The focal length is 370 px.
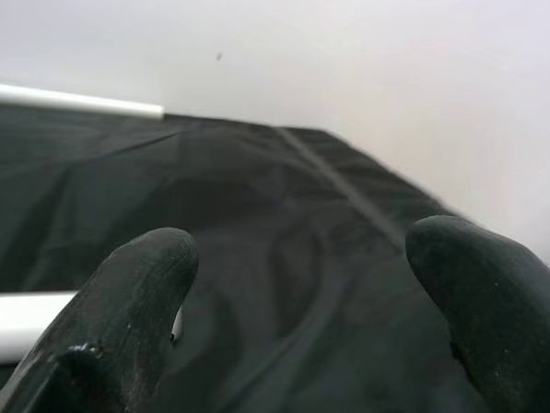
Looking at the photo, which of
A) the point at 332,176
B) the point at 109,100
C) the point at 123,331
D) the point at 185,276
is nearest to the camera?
the point at 123,331

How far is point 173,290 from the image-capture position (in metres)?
0.079

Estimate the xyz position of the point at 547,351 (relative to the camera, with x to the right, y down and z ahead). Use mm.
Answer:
(41, 22, 58)

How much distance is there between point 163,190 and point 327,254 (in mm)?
148

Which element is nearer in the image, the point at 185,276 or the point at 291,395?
the point at 185,276

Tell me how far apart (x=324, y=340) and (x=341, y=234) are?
0.133 m

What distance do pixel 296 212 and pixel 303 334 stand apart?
157 millimetres

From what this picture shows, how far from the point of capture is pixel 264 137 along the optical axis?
0.580 meters

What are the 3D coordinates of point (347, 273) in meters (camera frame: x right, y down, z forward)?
(0.049, 0.045, 0.255)

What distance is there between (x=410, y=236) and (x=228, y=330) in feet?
0.379

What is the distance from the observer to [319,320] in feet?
0.665

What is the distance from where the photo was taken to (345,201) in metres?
0.385

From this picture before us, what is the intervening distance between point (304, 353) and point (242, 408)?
4.3 cm

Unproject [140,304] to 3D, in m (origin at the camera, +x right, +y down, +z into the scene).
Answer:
(-0.024, 0.017, 0.066)

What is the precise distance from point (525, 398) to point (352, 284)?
18.3 centimetres

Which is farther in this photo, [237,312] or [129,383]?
[237,312]

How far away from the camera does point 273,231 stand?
29.0 cm

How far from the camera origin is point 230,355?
16.8 cm

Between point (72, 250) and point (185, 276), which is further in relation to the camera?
point (72, 250)

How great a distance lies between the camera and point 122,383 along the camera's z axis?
61 millimetres

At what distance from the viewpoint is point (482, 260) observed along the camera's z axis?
74mm

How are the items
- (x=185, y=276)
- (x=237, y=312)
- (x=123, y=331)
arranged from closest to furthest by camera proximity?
(x=123, y=331)
(x=185, y=276)
(x=237, y=312)

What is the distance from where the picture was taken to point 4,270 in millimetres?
191
